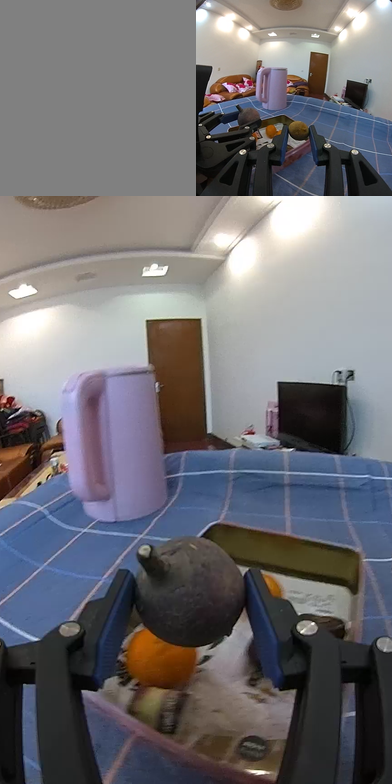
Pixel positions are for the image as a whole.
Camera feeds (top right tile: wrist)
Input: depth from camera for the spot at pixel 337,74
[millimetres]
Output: Maybe 2935 millimetres.
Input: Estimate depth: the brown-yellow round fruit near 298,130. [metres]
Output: Approximately 0.105 metres.
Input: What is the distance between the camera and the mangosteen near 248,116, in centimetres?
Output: Estimated at 15.4 centimetres.
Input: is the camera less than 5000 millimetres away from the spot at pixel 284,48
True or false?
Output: true
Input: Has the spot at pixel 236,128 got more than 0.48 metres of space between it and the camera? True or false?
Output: false
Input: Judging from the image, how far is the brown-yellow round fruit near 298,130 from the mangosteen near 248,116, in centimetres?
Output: It's about 10.2 centimetres.
